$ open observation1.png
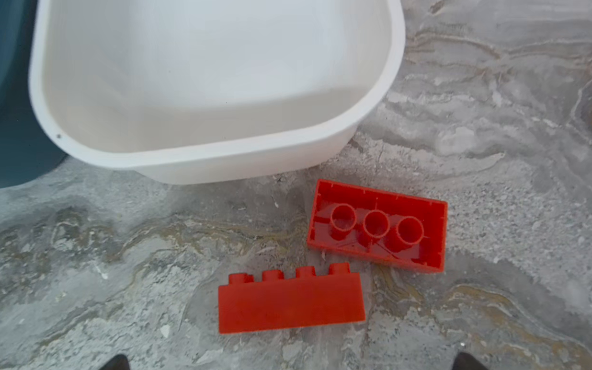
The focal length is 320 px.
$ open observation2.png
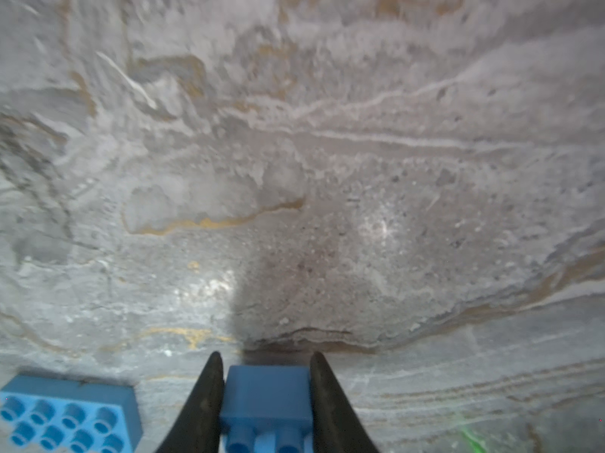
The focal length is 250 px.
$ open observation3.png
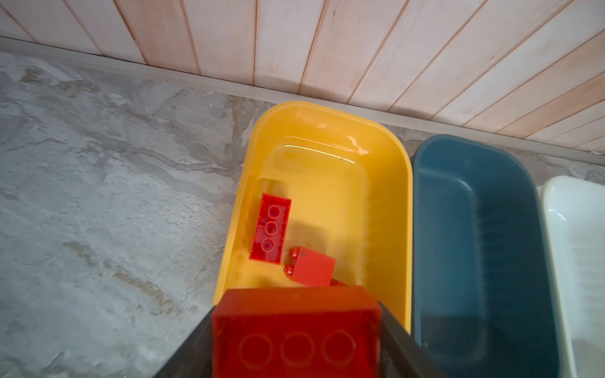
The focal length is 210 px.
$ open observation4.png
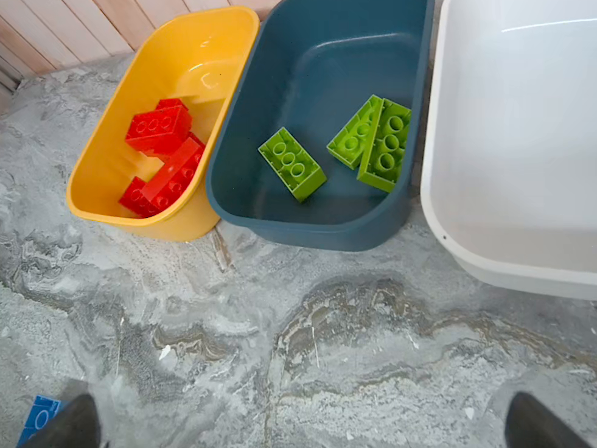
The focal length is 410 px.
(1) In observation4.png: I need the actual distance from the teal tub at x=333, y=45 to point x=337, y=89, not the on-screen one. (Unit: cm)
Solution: 5.6 cm
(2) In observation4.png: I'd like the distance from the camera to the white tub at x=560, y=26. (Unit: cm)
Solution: 32.9 cm
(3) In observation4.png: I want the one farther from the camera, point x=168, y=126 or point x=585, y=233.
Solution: point x=168, y=126
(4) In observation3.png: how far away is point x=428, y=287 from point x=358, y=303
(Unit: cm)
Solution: 24.8 cm
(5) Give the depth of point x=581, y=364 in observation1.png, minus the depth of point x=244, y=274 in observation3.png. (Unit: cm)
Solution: -6.2 cm
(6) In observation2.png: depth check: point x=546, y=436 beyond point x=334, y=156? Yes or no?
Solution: yes
